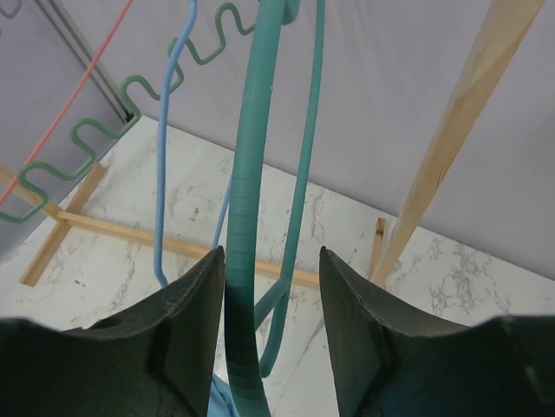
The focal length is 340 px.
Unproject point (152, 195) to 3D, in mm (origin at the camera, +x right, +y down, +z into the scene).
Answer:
(-252, -29, 688)

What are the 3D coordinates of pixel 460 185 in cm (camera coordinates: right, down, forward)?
(25.7, -3.3, 47.0)

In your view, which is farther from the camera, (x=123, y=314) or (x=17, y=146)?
(x=17, y=146)

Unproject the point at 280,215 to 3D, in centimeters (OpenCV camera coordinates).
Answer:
(0.9, 1.0, 62.8)

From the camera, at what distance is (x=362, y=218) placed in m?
0.602

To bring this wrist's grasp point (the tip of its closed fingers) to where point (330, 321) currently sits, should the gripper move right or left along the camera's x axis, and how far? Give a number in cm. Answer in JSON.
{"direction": "right", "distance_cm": 2.1}

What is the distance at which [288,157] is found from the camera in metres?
0.635

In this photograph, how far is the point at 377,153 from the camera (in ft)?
1.649

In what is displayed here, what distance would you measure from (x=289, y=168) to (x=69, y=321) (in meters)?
0.475

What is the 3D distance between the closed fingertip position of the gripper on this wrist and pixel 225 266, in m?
0.025

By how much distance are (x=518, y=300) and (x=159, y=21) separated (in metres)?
0.694

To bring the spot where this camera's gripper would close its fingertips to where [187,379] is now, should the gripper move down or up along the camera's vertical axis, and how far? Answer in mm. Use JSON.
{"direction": "down", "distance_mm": 22}

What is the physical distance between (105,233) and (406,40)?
0.599 meters

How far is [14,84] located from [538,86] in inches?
31.29

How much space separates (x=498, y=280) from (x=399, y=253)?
292 mm

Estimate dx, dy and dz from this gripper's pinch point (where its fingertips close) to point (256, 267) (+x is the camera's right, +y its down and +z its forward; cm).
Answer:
(-2.9, 7.0, 38.7)

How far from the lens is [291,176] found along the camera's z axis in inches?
26.26

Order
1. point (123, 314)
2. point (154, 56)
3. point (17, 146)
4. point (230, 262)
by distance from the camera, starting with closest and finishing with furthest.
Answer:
point (123, 314) → point (230, 262) → point (154, 56) → point (17, 146)

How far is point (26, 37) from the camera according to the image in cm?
60.4

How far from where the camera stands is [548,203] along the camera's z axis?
16.40 inches

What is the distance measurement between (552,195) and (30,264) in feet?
2.695

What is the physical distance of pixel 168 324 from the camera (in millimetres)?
72

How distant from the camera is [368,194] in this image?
0.596 meters

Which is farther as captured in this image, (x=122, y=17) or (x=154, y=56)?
(x=154, y=56)

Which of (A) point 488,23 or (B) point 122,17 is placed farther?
(B) point 122,17

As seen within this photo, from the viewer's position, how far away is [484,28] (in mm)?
152

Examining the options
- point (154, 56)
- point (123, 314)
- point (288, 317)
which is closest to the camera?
point (123, 314)
